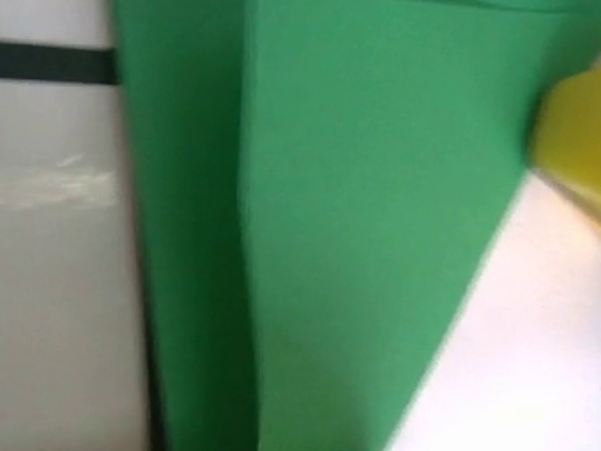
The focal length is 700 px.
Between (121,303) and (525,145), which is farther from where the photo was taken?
(525,145)

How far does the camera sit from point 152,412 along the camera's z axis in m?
0.09

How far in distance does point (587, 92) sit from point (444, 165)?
2.7 centimetres

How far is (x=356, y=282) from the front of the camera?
9.9cm

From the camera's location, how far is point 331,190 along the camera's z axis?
0.10 meters

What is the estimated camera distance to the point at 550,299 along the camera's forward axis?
0.415 feet

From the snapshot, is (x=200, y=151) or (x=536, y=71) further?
(x=536, y=71)

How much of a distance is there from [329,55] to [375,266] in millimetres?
30

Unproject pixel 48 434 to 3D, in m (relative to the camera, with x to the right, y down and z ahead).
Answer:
(-0.028, 0.023, 0.080)

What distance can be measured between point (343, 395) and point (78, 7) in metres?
0.06

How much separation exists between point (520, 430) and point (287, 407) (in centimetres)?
5.6

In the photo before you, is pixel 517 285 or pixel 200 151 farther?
pixel 517 285

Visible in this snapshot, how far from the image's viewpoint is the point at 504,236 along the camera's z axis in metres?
0.12

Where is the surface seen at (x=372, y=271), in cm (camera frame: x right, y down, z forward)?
(1.0, 0.7, 10.1)

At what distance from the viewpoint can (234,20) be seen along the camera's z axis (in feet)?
0.29

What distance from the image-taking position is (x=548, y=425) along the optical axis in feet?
0.43

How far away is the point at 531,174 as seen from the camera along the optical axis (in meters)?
0.12

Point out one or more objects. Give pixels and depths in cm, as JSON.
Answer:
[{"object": "creased green paper", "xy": [356, 181], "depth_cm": 9.8}]
